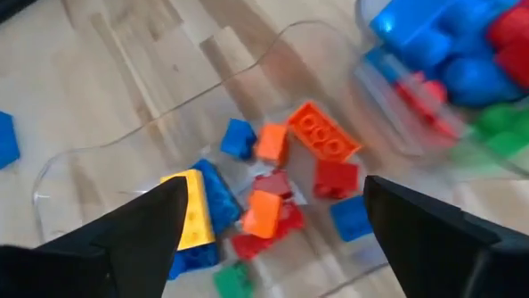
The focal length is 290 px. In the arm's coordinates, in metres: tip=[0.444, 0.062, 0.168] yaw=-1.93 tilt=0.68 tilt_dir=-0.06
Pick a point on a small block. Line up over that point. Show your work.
Small block: at (264, 211)
Going straight down, the gripper lands at: (306, 210)
Offset right in the picture ≈ -0.028 m
Offset up in the picture ≈ -0.003 m
Picture right, in the arm's axes = (cos(yaw), sin(yaw)) = (cos(-1.93), sin(-1.93)) = (-0.352, -0.936)
Picture up, in the arm's axes = (-sin(yaw), cos(yaw)) = (0.936, -0.352)
Move = offset right × picture right + offset up × picture up = -0.028 × (-0.352, -0.936) + (-0.003) × (0.936, -0.352) = (0.007, 0.027) m
Target = tip + move = (0.444, 0.062) + (0.007, 0.027) = (0.451, 0.089) m
Distance to move = √(0.007² + 0.027²) = 0.028 m
Lined up before moving (within 0.02 m)? 0.028 ≥ 0.02, so no
